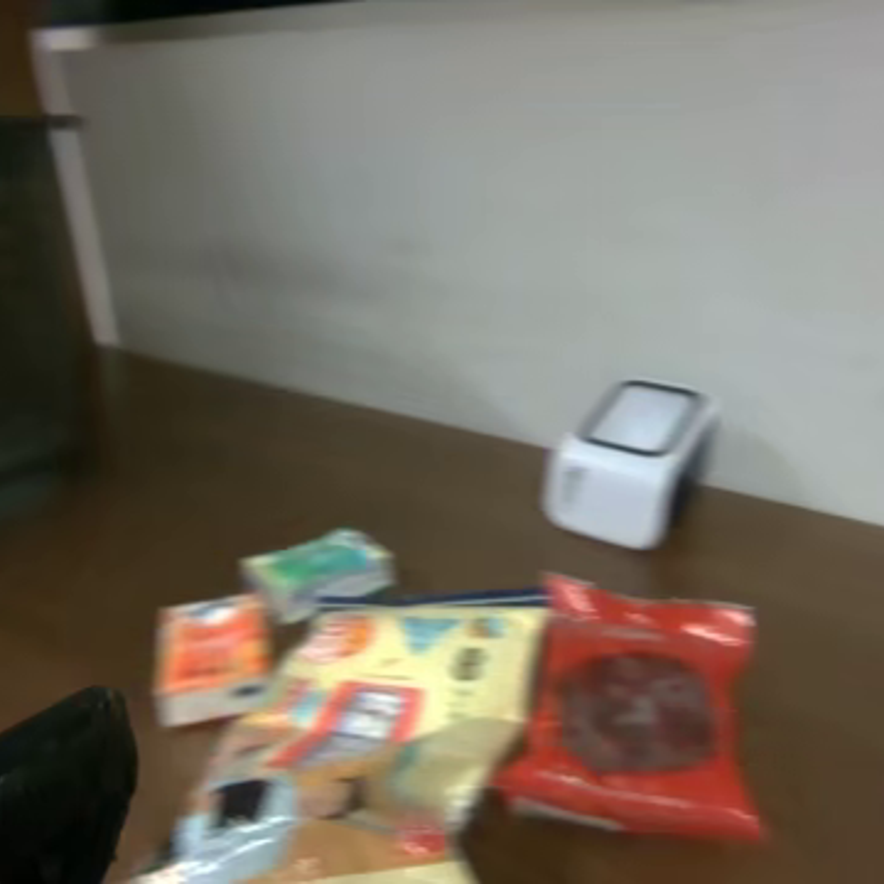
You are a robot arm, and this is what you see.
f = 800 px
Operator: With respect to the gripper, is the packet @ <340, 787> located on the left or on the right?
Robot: left
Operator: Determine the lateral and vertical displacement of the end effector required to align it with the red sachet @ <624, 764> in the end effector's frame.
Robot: right 4 centimeters, then down 19 centimeters
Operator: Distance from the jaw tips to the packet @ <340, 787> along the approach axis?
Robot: approximately 13 centimeters
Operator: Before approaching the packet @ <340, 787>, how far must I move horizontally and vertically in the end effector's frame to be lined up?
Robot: left 6 centimeters, then down 16 centimeters
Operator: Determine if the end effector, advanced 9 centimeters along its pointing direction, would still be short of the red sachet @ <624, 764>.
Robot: yep
